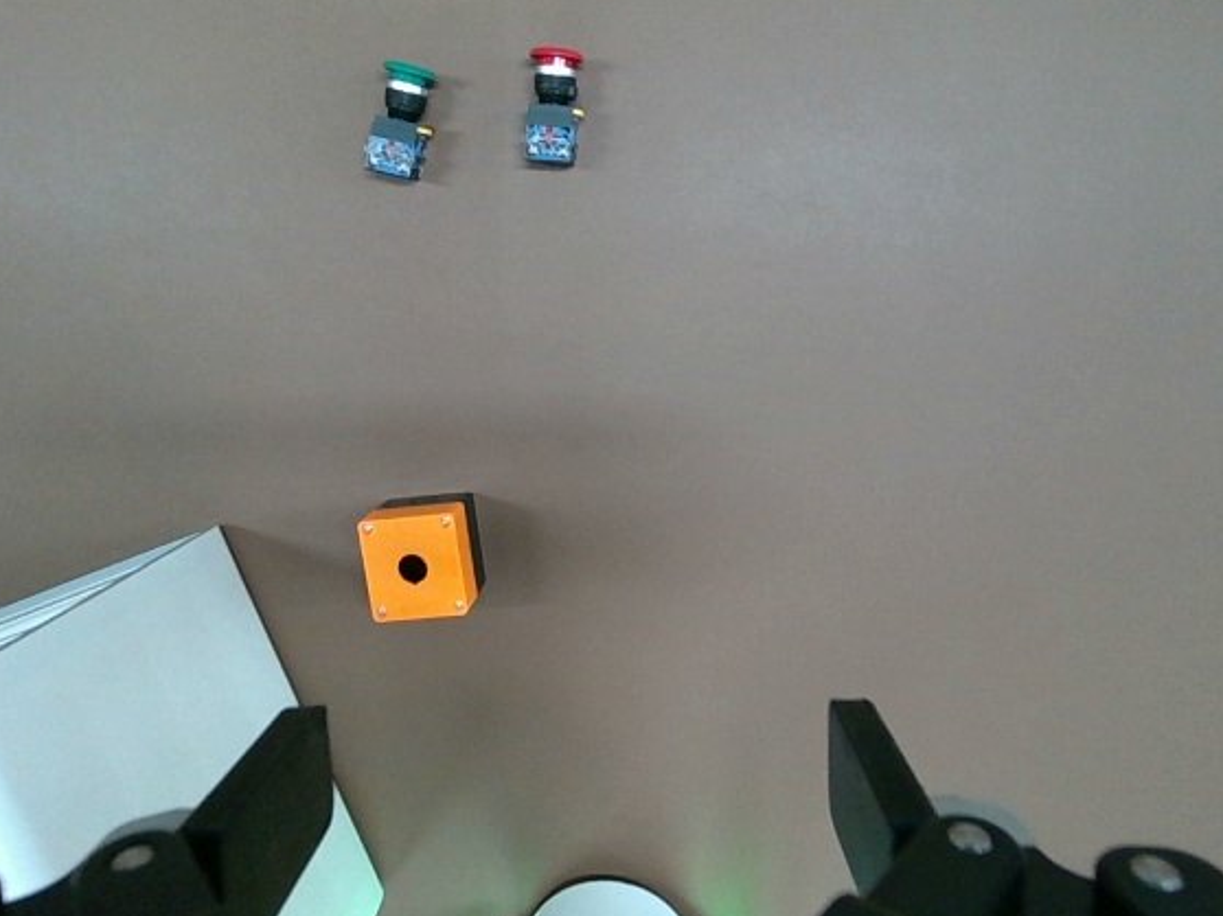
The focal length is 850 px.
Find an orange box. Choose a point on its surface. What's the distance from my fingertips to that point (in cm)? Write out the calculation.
Where the fingertips would meet: at (580, 717), depth ≈ 16.4 cm
Orange box: at (419, 542), depth ≈ 61.7 cm
Forward = object depth - fingertip depth = 61.7 - 16.4 = 45.3 cm
Right of the fingertips ≈ -14.7 cm
Down from the fingertips ≈ 3.7 cm
Total distance = √(forward² + right² + down²) = √(45.3² + (-14.7)² + 3.7²) = 47.8 cm
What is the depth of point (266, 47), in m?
0.627
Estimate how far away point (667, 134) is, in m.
0.623
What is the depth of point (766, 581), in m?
0.674
